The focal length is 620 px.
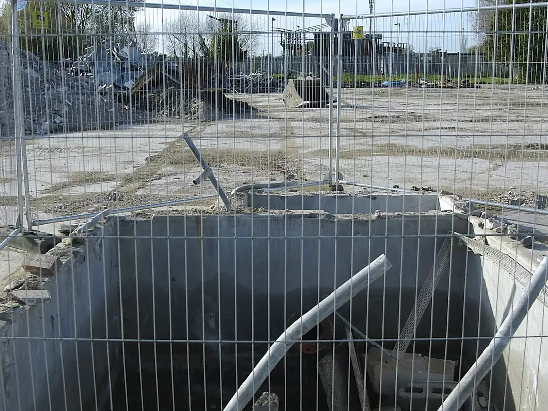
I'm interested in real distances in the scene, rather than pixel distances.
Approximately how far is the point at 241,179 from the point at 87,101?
18.0ft

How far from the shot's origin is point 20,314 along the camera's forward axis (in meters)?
4.15

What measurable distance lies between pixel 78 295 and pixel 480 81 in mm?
4206

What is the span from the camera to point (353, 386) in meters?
5.83

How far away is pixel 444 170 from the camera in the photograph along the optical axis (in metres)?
13.0

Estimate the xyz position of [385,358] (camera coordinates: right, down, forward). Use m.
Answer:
(1.01, 1.39, 5.62)

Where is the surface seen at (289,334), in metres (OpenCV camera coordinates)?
(0.08, 0.63, 3.03)

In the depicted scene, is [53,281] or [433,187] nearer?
[53,281]

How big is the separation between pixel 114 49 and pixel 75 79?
4.53ft

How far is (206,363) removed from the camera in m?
6.54

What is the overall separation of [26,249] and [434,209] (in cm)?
494

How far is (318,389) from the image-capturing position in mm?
6034

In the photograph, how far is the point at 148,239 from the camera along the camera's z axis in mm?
6468

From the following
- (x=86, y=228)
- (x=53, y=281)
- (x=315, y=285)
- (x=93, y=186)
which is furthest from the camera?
(x=93, y=186)

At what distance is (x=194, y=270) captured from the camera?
655 centimetres

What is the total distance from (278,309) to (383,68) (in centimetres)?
284

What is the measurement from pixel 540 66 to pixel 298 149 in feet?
32.0

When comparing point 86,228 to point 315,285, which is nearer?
point 86,228

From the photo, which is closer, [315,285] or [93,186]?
[315,285]

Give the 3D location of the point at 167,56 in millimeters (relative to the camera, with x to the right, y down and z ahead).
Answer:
(-879, -1221, 5052)

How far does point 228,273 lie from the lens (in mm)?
6687

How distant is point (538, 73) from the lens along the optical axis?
227 inches

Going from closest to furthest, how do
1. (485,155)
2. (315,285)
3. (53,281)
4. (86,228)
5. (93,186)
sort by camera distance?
(53,281)
(86,228)
(315,285)
(93,186)
(485,155)
